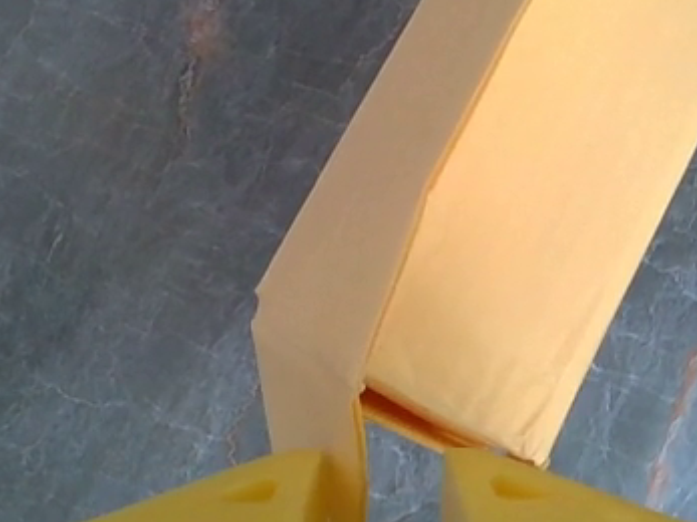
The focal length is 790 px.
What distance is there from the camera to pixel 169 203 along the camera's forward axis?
0.222 meters

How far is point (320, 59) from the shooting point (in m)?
0.226

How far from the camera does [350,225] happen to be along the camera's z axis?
0.105 m

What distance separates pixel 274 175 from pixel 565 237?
0.125 metres

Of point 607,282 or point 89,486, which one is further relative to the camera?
point 89,486

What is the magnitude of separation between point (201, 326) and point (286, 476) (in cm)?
13.8

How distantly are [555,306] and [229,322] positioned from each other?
0.413 feet

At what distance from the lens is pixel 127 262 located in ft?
0.722

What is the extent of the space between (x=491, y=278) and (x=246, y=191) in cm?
12.8

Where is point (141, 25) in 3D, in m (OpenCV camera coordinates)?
(-0.060, -0.069, 0.226)

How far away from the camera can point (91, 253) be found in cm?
22.0

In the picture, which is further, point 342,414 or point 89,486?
point 89,486

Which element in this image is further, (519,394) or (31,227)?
(31,227)

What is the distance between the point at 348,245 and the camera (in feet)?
0.338

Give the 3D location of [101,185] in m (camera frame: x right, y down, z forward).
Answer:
(-0.069, -0.021, 0.222)

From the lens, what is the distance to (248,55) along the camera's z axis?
226mm

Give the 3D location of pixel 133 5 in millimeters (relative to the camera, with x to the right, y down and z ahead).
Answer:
(-63, -75, 227)

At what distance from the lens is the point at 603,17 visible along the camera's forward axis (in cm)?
11.1

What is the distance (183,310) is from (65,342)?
3.3 cm

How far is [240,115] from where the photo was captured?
0.224 m
